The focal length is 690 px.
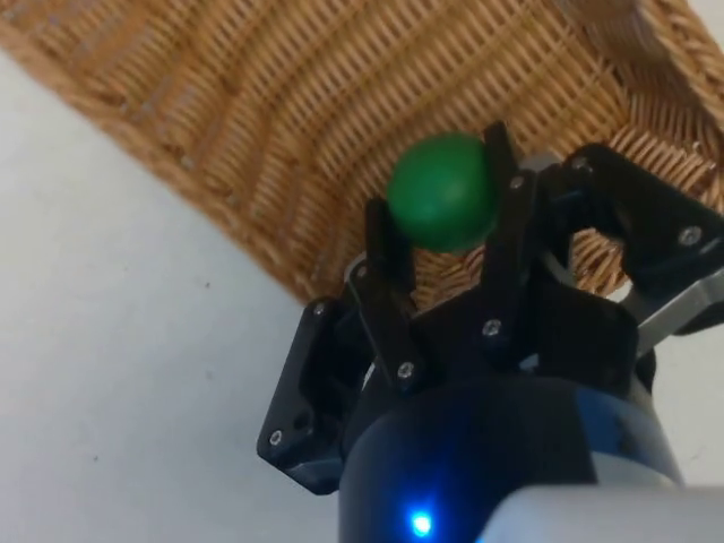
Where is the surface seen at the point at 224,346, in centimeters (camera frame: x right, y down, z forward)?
(-8.3, 3.7, 40.7)

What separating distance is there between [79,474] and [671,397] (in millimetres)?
390

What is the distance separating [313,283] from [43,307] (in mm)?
181

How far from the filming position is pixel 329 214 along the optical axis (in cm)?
32.5

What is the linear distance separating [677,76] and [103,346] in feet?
1.082

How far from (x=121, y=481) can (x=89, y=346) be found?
121mm

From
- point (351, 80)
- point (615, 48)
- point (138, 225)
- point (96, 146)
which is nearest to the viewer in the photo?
point (615, 48)

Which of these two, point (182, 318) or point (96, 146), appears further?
point (182, 318)

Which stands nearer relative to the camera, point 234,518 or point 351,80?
point 351,80

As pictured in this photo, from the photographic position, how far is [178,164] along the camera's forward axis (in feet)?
0.909

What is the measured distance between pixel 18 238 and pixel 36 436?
154mm

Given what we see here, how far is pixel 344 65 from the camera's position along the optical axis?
29.8cm

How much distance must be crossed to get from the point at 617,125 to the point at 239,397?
267 mm

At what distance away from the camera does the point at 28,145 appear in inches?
13.26

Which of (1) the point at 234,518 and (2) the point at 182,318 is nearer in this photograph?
(2) the point at 182,318

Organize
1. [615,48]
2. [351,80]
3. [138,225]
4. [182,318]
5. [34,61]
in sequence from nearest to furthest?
1. [34,61]
2. [615,48]
3. [351,80]
4. [138,225]
5. [182,318]

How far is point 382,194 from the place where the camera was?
331mm

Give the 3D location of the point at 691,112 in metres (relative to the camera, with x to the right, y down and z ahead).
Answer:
(0.127, -0.066, 0.268)

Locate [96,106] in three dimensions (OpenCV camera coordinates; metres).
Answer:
(-0.102, -0.067, 0.264)

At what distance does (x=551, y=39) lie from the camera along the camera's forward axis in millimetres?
292

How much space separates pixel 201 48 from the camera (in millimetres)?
294

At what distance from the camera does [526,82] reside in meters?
0.301

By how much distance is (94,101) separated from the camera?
0.264 metres
